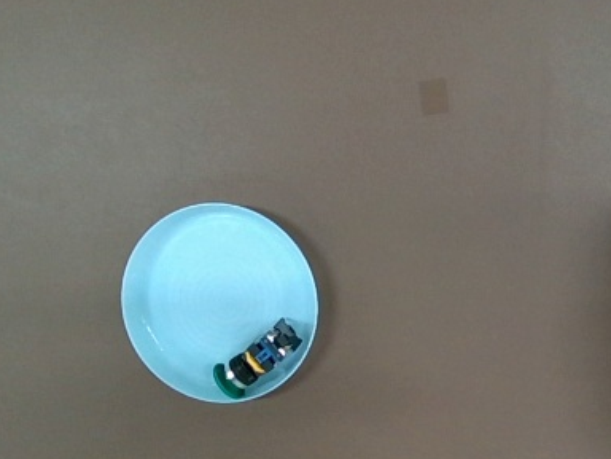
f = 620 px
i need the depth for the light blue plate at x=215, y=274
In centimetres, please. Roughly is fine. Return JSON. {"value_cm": 58}
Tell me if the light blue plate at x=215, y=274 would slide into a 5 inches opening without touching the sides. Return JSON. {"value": false}
